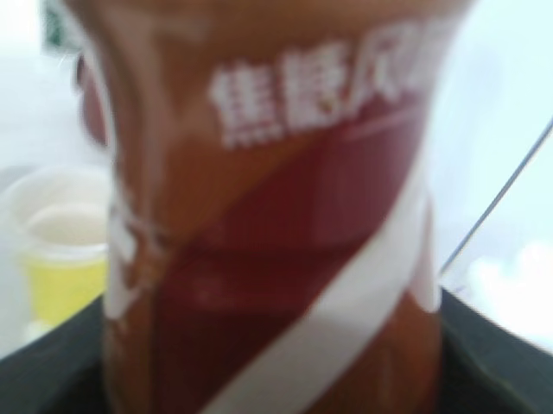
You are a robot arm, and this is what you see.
### What distance separates the point at (502, 366) from the camera?
Depth: 6.6 centimeters.

### How far is the point at (421, 318) located from the point at (86, 394)?
Around 6.0 centimeters, point to point.

### What depth does the camera see the point at (508, 347) at?
Roughly 7.2 centimeters.

### What depth does the camera see the point at (39, 391) at?
It's roughly 6.1 centimeters from the lens.

### Guess how far the point at (421, 318) is from the lens.
It's 8.3 centimeters away.

### Let me check the distance from the point at (502, 366) to the point at (508, 347).
Roughly 0.7 centimeters in a straight line.

